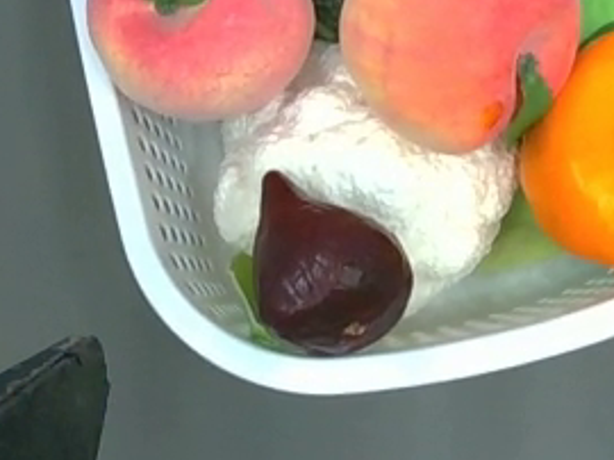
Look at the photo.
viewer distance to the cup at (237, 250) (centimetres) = Not in this picture.
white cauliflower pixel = (367, 162)
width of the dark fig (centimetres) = 5
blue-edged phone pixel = Not in view.
